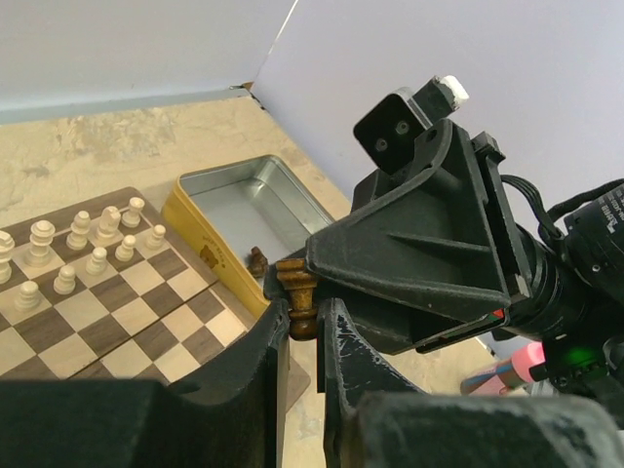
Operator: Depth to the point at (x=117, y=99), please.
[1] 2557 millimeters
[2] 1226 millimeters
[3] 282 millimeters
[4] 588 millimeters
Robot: 4
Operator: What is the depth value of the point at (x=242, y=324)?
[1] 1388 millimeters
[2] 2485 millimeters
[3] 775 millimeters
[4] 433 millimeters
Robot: 4
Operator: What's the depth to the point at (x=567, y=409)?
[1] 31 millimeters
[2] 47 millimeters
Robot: 1
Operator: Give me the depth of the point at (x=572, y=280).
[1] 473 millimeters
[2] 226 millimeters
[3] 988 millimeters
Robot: 2
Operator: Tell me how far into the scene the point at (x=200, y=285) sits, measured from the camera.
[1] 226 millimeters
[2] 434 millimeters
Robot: 2
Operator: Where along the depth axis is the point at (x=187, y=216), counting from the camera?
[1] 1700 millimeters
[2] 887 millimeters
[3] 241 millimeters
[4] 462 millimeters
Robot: 4
